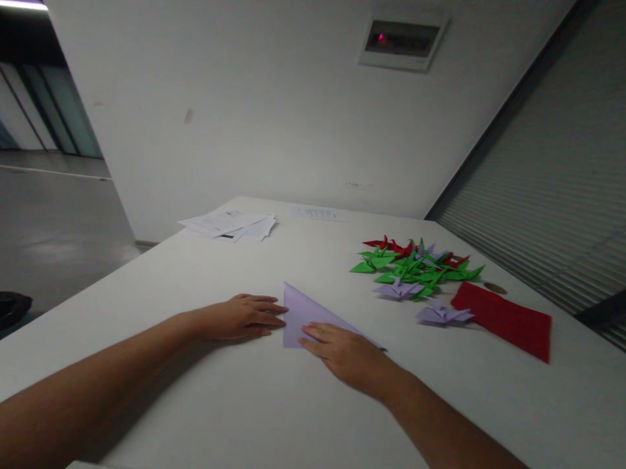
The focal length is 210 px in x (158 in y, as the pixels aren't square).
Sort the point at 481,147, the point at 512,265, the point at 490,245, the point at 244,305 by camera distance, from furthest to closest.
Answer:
1. the point at 481,147
2. the point at 490,245
3. the point at 512,265
4. the point at 244,305

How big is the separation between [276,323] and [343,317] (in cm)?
14.4

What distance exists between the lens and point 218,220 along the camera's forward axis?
30.68 inches

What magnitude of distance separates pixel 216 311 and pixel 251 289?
0.13 m

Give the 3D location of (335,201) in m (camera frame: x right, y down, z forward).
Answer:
(0.127, -0.254, 1.241)

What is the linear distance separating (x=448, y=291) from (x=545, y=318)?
199 mm

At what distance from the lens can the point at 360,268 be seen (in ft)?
2.05

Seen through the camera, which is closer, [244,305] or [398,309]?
[244,305]

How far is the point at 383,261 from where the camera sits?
63.8 cm

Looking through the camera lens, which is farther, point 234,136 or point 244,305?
point 234,136

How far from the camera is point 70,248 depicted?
1352 mm

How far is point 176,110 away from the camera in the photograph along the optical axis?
0.96 meters

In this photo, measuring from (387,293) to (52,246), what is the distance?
2.25 metres

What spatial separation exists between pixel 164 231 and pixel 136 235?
22.1 centimetres

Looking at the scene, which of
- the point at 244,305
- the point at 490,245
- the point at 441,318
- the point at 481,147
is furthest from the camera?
the point at 481,147

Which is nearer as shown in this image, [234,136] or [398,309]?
[398,309]

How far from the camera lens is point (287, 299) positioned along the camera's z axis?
18.40 inches

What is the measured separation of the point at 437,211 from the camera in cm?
124.8

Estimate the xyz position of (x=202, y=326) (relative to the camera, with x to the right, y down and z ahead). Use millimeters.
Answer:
(-171, 189, 301)

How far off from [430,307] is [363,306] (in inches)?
6.06

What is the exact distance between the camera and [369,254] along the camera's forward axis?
2.241 ft

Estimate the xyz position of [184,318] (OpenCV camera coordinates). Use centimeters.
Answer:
(-19.8, 17.0, 29.7)

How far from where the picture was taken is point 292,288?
497 millimetres
